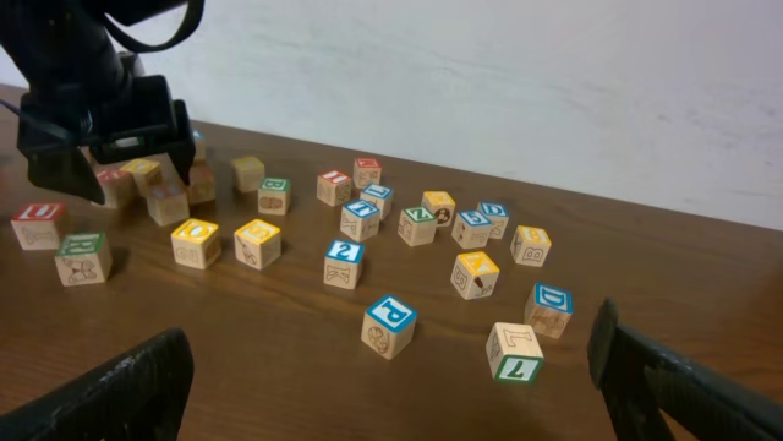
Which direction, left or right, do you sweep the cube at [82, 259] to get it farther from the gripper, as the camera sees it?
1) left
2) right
1
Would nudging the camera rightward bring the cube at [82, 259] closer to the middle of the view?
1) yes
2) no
2
